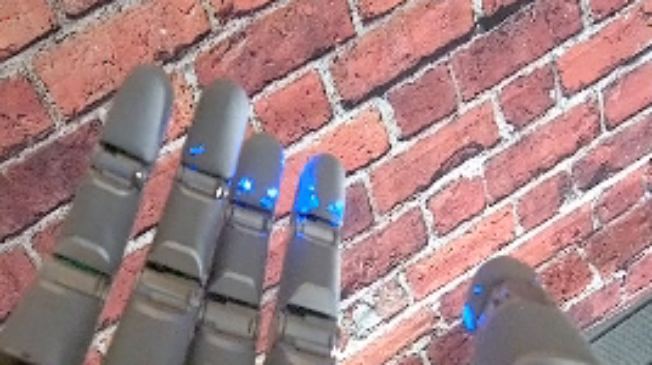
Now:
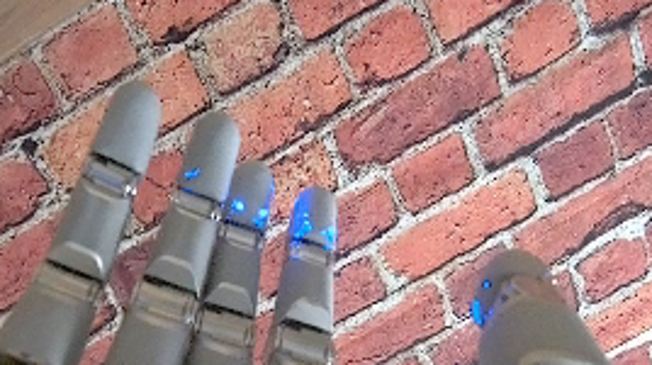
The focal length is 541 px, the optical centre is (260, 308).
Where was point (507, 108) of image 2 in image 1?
[361, 47]
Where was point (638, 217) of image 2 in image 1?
[478, 157]
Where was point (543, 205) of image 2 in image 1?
[396, 144]
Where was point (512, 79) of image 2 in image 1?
[364, 18]
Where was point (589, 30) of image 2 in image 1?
out of view
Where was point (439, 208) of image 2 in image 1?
[301, 145]
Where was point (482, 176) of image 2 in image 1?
[340, 114]
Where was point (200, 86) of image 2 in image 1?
[45, 6]
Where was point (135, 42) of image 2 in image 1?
out of view
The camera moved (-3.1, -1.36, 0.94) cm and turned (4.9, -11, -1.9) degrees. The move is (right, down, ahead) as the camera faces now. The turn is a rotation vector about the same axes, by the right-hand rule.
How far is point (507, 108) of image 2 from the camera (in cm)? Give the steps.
Match in image 1: (361, 47)
Lens distortion: small, but non-square pixels can throw off triangulation
Depth by eye ≈ 59.3 cm
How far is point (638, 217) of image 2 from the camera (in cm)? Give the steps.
Match in image 1: (478, 157)
Lens distortion: small, but non-square pixels can throw off triangulation
Depth by eye ≈ 64.1 cm
